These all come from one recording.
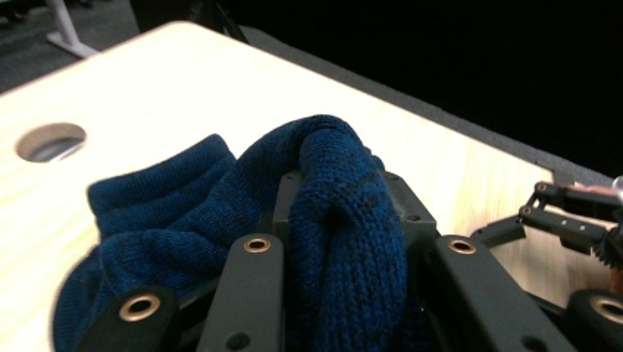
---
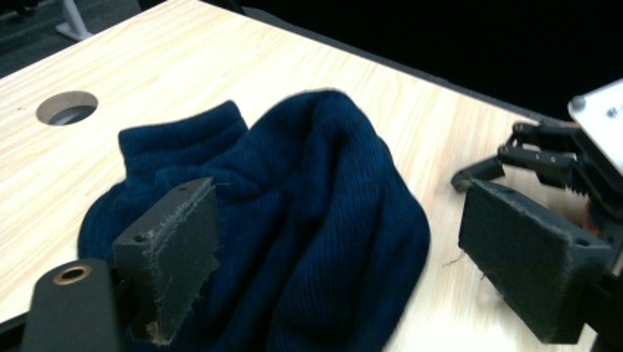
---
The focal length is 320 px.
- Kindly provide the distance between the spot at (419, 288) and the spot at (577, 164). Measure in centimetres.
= 13.7
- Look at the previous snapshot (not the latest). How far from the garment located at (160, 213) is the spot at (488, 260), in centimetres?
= 16.8
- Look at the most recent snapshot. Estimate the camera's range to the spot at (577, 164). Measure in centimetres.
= 21.6
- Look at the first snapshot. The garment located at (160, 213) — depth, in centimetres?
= 18.2
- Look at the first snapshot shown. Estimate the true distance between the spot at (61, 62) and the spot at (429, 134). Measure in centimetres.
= 167.0
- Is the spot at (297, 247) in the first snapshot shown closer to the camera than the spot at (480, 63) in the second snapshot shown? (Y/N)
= Y
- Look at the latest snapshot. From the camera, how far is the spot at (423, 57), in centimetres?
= 117.9
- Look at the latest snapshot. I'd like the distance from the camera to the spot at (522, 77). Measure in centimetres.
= 104.5
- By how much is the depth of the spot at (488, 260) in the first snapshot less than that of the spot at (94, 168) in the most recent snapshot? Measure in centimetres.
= 18.7
